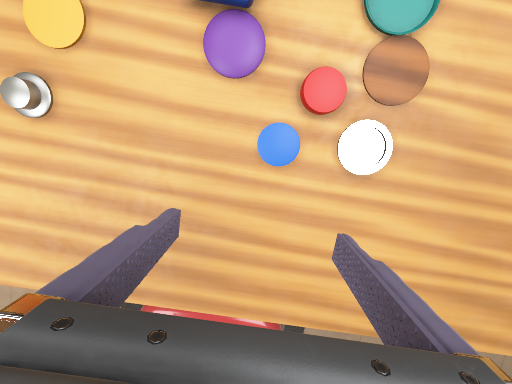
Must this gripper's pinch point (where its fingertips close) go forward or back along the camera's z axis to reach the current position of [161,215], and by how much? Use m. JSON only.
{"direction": "back", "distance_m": 0.024}

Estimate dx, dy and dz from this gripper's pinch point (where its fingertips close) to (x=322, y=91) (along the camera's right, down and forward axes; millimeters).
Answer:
(98, -185, 163)

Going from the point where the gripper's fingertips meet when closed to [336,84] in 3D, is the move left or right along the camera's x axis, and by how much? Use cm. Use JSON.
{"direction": "right", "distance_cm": 11.8}

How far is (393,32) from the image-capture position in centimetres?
36.1

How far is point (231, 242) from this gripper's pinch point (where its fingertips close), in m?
0.248

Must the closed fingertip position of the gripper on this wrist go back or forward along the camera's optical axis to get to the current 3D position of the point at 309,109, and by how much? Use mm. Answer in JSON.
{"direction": "forward", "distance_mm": 177}

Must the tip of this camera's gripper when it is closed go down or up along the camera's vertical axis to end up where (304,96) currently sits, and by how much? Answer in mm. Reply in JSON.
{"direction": "up", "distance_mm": 179}

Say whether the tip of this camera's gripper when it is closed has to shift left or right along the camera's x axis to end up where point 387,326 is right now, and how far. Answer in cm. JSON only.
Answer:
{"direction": "right", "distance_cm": 6.2}

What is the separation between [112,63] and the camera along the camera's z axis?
38.4 centimetres

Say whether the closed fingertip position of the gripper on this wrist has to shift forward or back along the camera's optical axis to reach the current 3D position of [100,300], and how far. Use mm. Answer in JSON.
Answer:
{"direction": "back", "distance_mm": 106}

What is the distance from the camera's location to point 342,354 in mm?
67

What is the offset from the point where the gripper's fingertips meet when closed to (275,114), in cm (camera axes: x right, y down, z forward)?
(3.0, -16.0, 19.2)

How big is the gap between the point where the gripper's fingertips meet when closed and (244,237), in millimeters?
240

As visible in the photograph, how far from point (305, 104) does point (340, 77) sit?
0.062 metres

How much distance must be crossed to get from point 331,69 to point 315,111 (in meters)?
0.062

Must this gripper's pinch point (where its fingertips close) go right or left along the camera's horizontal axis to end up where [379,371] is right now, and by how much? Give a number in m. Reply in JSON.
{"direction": "right", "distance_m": 0.030}

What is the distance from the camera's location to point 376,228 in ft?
1.426

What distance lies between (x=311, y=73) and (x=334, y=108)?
0.062m

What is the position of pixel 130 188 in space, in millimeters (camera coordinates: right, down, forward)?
(-215, -6, 424)

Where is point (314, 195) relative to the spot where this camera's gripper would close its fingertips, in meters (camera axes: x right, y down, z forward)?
(0.099, -0.029, 0.218)
